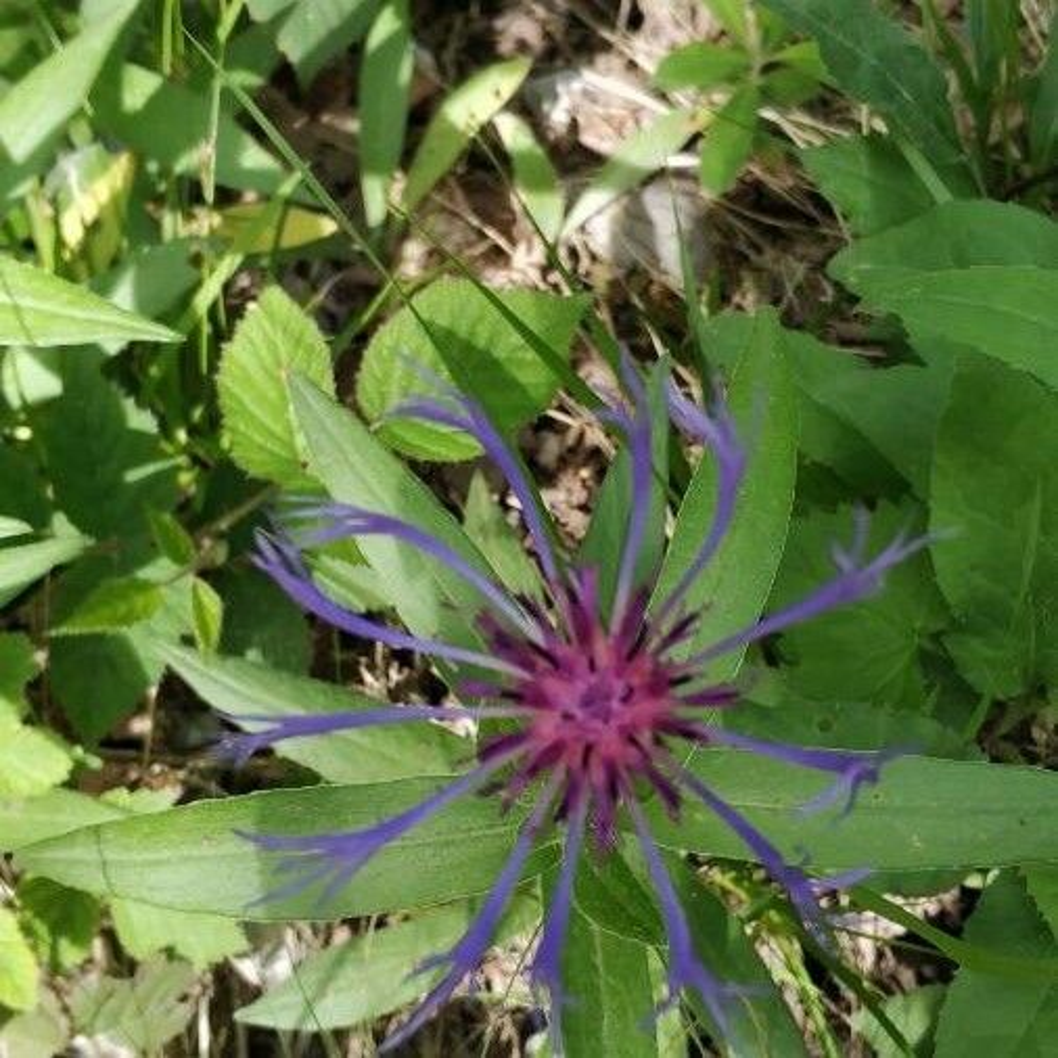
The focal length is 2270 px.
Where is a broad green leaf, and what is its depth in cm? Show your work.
Position in the image: (249, 875)
Endpoints: (19, 862), (546, 849)
Size in the image = sqrt((546 - 19)**2 + (862 - 849)**2) = 527 px
Physical size ~ 5.3 cm
Depth = focal length * physical size / size in the image = 2270 * 5.3 / 527 = 22.8 cm
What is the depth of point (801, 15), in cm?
29.3
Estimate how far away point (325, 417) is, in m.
0.24
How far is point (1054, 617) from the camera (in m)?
0.27
